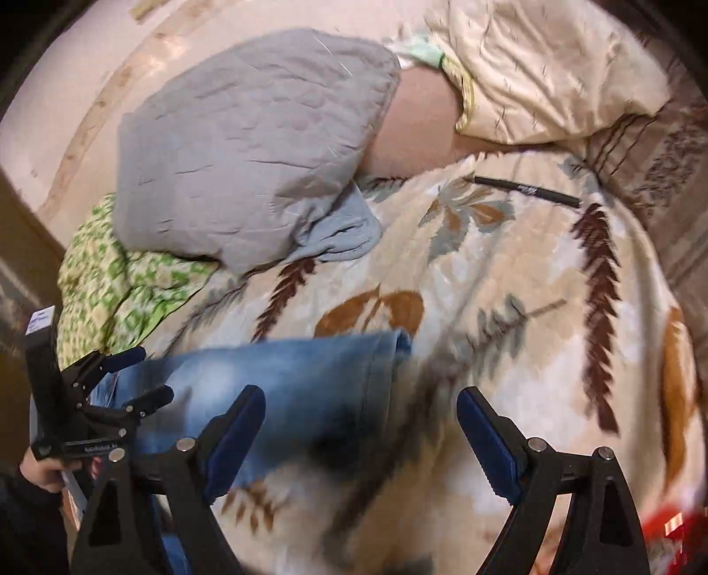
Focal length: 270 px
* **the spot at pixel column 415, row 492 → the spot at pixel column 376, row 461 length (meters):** 0.036
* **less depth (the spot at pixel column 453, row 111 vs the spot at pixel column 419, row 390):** spot at pixel column 419, row 390
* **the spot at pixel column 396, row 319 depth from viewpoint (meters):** 0.234
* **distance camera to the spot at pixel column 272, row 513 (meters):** 0.171
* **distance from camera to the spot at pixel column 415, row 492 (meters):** 0.153
